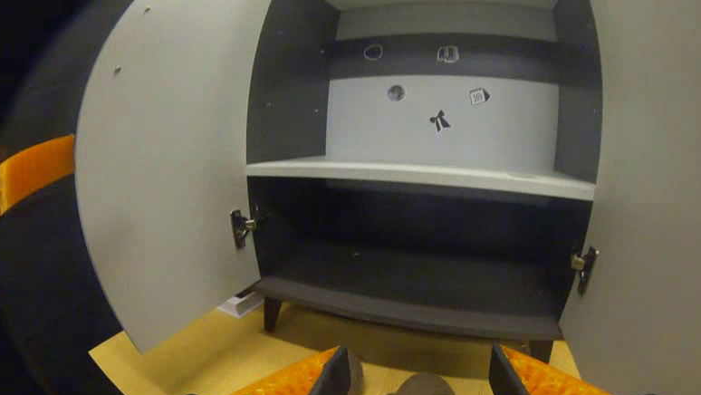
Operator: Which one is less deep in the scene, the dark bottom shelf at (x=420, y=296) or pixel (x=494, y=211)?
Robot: dark bottom shelf at (x=420, y=296)
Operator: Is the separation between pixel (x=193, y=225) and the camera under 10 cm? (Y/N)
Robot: N
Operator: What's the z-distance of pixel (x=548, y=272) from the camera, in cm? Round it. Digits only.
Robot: 37
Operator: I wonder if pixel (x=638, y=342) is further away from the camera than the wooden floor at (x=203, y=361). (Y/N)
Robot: N
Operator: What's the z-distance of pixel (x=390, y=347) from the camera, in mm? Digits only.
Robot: 404
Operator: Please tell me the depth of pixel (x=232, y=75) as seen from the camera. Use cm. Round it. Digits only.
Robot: 36
